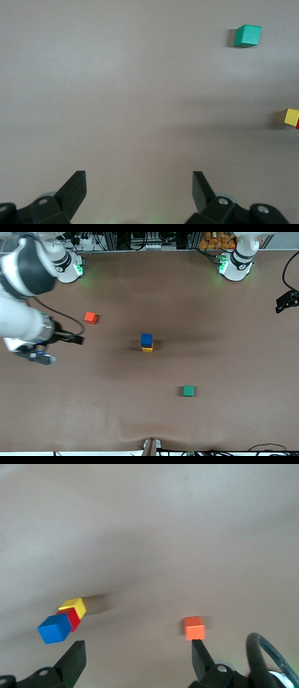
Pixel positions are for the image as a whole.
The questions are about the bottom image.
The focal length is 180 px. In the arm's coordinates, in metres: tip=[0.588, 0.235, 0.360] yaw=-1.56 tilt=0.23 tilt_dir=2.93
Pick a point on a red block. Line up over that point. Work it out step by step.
Red block: at (72, 618)
Where the gripper would land: (152, 554)
Offset right in the picture ≈ -0.213 m
Offset up in the picture ≈ -0.156 m
Picture right, in the arm's axes = (cos(yaw), sin(yaw)) = (cos(-1.56), sin(-1.56)) = (0.011, -1.000)
Picture up, in the arm's axes = (-sin(yaw), cos(yaw)) = (1.000, 0.011)
Move = offset right * picture right + offset up * picture up = -0.213 * (0.011, -1.000) + (-0.156) * (1.000, 0.011) = (-0.158, 0.211) m
New position = tip + move = (0.588, 0.235) + (-0.158, 0.211) = (0.430, 0.446) m
Length of the move = sqrt((-0.158)^2 + 0.211^2) = 0.264 m
Lined up before moving (within 0.02 m)? 0.264 >= 0.02, so no
